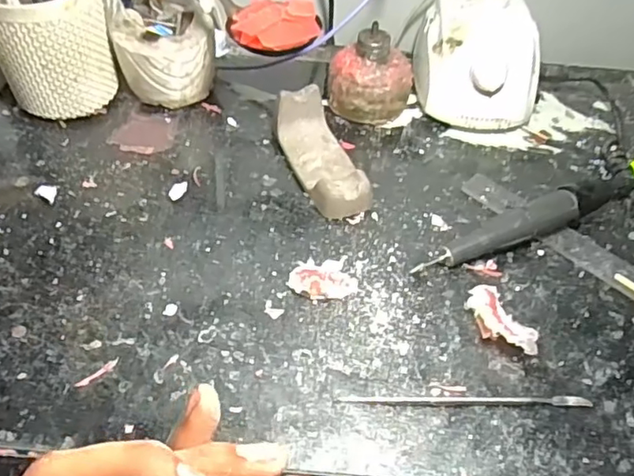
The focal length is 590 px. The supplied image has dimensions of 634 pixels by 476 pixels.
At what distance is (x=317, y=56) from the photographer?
2.050 ft

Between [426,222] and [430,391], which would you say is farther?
[426,222]

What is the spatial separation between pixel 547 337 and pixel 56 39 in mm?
429

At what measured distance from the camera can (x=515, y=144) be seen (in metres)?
0.531

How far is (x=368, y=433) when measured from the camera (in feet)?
1.142

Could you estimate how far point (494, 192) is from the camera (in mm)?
485

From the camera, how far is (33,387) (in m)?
0.362

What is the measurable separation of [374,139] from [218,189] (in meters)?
0.151

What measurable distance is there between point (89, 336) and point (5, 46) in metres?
0.245

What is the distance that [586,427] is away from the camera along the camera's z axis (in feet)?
1.167

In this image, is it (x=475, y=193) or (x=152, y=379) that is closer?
(x=152, y=379)

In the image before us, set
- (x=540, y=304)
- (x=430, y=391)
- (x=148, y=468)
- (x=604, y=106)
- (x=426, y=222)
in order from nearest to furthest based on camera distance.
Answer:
1. (x=148, y=468)
2. (x=430, y=391)
3. (x=540, y=304)
4. (x=426, y=222)
5. (x=604, y=106)

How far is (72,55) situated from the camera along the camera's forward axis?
481mm

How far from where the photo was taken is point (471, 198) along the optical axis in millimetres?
482

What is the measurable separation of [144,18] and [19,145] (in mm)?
152

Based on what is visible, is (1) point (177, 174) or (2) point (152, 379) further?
(1) point (177, 174)

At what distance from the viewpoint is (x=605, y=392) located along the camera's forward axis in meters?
0.371

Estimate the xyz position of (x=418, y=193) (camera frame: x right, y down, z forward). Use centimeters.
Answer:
(8.4, -3.7, 48.4)

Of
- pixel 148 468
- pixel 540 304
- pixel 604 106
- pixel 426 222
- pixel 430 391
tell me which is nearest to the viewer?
pixel 148 468

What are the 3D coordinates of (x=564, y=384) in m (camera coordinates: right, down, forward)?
(0.160, 0.094, 0.374)

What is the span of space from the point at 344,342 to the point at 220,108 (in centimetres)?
26.8

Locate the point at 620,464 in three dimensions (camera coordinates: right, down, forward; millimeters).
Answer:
(180, 135, 342)

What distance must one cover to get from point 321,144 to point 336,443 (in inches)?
10.20
